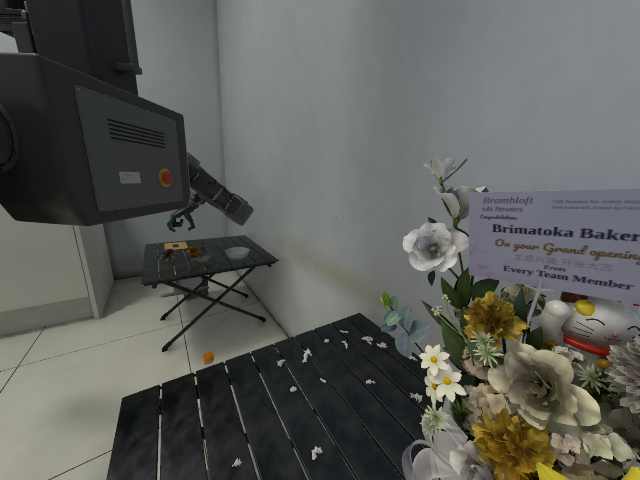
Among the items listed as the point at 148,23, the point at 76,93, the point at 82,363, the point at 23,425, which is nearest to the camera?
the point at 76,93

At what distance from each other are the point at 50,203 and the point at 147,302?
1360 millimetres

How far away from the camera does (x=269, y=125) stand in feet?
3.836

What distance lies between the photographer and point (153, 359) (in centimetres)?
104.2

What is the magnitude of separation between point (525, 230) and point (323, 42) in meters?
0.865

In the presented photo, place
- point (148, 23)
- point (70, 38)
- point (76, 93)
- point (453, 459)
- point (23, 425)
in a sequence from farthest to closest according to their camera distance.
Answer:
1. point (148, 23)
2. point (23, 425)
3. point (70, 38)
4. point (76, 93)
5. point (453, 459)

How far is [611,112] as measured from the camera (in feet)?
1.002

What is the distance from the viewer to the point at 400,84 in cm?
55.1

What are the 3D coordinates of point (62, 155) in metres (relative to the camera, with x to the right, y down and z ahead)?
(-0.420, -0.138, 0.370)

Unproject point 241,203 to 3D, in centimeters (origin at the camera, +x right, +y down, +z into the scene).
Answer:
(-33.1, -15.4, 95.8)

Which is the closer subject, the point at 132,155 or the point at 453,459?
the point at 453,459

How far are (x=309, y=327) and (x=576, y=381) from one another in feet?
2.978

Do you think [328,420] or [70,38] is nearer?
[328,420]

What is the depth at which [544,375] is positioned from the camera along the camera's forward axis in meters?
0.211

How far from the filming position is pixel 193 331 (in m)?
1.239

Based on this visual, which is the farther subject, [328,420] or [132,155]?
[132,155]

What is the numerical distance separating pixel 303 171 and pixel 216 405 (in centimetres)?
80.6

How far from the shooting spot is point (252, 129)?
1.366 metres

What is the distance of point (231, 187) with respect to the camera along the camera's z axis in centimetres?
187.9

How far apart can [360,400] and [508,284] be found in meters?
0.348

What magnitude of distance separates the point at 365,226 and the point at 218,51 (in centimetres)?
200.8

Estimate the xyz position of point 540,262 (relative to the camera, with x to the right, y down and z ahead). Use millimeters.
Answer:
(230, 23, 236)

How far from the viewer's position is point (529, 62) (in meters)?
0.365
